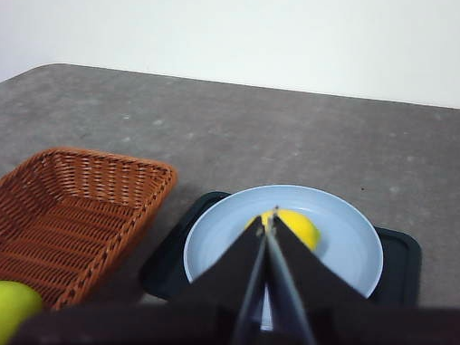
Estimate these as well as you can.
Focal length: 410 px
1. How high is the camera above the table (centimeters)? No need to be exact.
The camera is at 33 centimetres.
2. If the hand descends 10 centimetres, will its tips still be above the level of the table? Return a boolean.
True.
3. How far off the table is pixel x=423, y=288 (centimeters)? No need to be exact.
It's 0 centimetres up.
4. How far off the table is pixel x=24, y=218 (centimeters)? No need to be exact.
It's 2 centimetres up.
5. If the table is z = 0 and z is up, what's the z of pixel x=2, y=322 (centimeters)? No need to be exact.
It's 7 centimetres up.
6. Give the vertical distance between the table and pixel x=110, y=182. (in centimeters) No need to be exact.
Its height is 4 centimetres.
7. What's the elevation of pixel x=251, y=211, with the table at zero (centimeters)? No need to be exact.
It's 2 centimetres up.
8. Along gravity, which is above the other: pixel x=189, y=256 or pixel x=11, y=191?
Pixel x=11, y=191 is higher.
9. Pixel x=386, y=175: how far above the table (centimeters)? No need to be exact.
It's 0 centimetres up.
